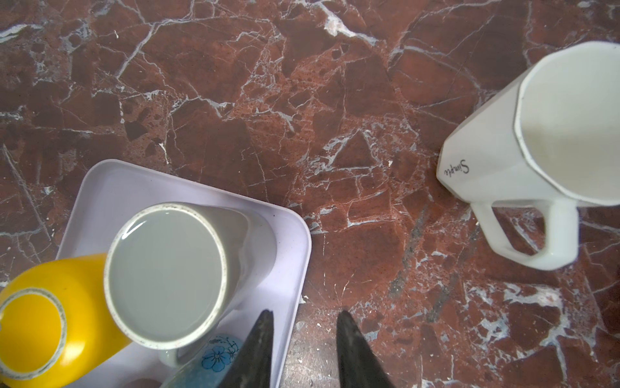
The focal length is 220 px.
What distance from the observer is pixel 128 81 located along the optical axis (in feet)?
0.898

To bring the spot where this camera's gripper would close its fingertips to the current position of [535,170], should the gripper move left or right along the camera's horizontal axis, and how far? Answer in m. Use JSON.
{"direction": "right", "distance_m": 0.127}

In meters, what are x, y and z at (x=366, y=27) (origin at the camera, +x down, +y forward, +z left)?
(-0.182, 0.252, -0.074)

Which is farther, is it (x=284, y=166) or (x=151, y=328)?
(x=284, y=166)

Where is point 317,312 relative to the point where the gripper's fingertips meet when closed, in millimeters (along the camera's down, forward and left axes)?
(62, 130, -17)

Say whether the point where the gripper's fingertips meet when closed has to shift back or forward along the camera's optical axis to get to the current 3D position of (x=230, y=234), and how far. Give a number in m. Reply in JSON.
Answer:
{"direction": "forward", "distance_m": 0.039}

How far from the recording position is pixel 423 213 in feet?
0.738

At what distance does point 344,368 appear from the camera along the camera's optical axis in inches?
2.99

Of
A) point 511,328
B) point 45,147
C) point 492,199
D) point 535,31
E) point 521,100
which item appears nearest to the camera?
point 521,100

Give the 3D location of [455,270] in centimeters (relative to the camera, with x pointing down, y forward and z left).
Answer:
(7.0, 21.7, -15.4)

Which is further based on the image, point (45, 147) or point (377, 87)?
point (45, 147)

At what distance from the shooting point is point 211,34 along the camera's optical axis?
0.885 ft

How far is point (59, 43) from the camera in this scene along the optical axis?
29.0 centimetres

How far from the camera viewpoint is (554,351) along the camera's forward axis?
20.2 cm

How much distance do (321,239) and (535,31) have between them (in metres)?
0.311

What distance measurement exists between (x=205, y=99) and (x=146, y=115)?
0.251ft

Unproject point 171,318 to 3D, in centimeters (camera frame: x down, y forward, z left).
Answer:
(6.4, 12.2, 7.3)

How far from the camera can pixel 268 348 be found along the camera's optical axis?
0.078 m

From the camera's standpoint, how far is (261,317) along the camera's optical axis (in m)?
0.086

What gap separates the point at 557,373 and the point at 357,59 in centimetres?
34.7

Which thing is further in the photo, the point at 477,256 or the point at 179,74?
the point at 179,74

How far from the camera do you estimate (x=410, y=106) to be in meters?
0.238

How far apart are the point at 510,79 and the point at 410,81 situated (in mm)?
102

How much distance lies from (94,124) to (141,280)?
0.838 ft

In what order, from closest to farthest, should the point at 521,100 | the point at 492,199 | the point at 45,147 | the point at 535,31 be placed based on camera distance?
the point at 521,100 < the point at 492,199 < the point at 535,31 < the point at 45,147

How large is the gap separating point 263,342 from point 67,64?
41.7cm

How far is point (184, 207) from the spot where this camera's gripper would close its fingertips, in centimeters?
8.5
